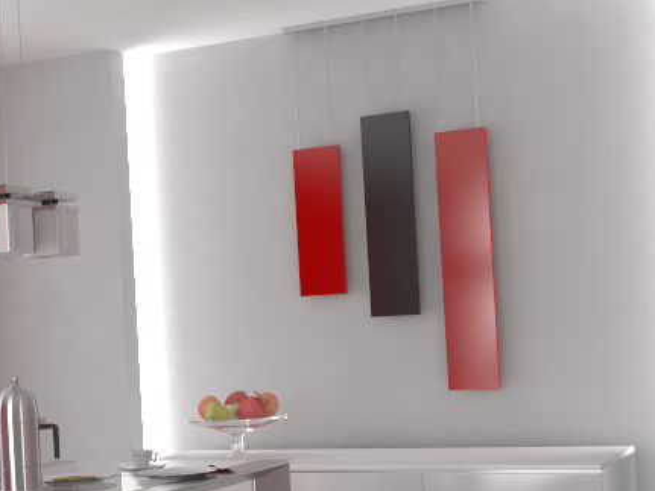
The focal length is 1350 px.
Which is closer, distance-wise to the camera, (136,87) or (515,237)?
(515,237)

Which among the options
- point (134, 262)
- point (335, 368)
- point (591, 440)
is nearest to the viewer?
point (591, 440)

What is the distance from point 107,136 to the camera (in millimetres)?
5710

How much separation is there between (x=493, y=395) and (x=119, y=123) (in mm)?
1943

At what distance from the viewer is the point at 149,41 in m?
5.63

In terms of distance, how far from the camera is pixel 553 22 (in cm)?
523

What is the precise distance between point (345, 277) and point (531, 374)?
32.4 inches

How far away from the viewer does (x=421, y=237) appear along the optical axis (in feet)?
17.7

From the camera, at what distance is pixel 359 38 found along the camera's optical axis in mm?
5518

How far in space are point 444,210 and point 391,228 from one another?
23 cm

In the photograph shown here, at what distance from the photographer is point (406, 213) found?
17.6 ft

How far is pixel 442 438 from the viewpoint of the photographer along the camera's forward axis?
532 centimetres

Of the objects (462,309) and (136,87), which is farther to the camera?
(136,87)

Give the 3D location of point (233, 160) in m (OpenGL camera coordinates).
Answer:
(-0.40, 0.36, -5.71)

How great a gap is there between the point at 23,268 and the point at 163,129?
865mm

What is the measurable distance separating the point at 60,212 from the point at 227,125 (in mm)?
2540

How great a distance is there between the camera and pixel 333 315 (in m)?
5.52

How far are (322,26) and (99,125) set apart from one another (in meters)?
1.04

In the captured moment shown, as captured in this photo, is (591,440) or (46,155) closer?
(591,440)

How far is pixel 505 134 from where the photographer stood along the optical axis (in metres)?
5.28

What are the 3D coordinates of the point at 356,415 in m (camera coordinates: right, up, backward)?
(0.12, -0.69, -5.46)

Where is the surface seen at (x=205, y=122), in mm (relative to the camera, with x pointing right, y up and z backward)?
(-521, 525, -5769)

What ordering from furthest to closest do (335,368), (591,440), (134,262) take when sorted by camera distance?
(134,262) → (335,368) → (591,440)
